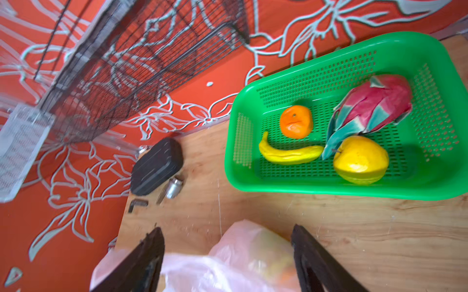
Suppose the yellow banana at (288, 154) and the pink-and-green dragon fruit at (375, 106) trade spots. Would the yellow banana at (288, 154) then be the one farther right in the image?
(A) no
(B) yes
(B) yes
Would shoving the round yellow fruit at (359, 159) rightward bring it closer to the middle of the picture?
(A) yes
(B) no
(B) no
Which side of the pink-and-green dragon fruit at (375, 106), left or right from the camera's view, can a gripper come in from sideways with no risk of bumping the yellow banana at (288, 154)?
(A) left
(B) right
(B) right
